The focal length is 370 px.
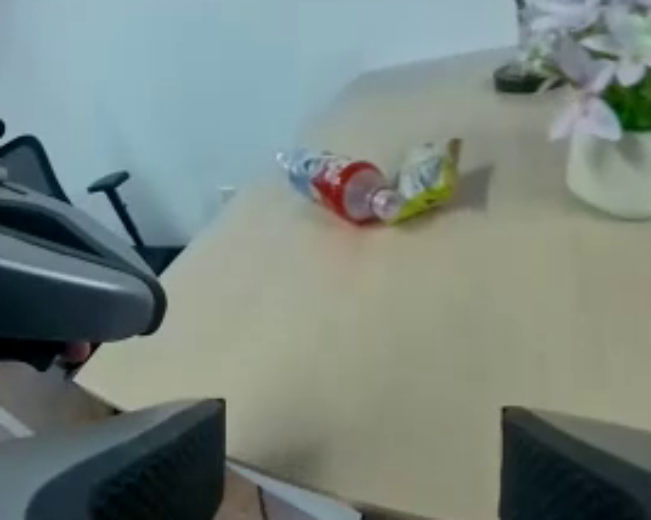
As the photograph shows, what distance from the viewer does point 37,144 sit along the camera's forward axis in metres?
1.202

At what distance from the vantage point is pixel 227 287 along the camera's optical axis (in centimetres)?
38.3

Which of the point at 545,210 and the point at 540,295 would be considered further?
the point at 545,210

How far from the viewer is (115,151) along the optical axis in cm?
173.6

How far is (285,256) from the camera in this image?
1.279ft

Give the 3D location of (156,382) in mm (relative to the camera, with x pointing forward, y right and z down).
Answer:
(312, -151, 110)

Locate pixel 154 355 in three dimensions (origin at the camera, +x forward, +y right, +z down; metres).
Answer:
(0.340, -0.165, 0.093)

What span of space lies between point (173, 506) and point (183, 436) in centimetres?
1.6

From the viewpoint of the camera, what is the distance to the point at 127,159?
1.729m

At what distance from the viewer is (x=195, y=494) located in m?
0.078

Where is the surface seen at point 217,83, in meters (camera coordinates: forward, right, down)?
(1.228, -0.402, -0.628)

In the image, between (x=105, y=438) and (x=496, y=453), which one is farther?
(x=496, y=453)

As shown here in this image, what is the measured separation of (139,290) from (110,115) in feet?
6.078

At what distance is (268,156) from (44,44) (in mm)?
1336

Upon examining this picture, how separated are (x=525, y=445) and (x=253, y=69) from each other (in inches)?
50.90

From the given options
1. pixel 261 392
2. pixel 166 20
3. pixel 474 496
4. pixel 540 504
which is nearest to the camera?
pixel 540 504

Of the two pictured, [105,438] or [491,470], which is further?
[491,470]

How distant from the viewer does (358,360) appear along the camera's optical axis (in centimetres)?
25.6

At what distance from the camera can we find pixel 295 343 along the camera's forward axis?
11.47 inches

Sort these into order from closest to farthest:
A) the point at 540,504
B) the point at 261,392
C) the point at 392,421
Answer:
the point at 540,504 < the point at 392,421 < the point at 261,392

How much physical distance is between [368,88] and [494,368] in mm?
773

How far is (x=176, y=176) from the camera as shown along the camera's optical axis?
1.662 metres

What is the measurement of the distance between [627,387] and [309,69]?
1137 mm
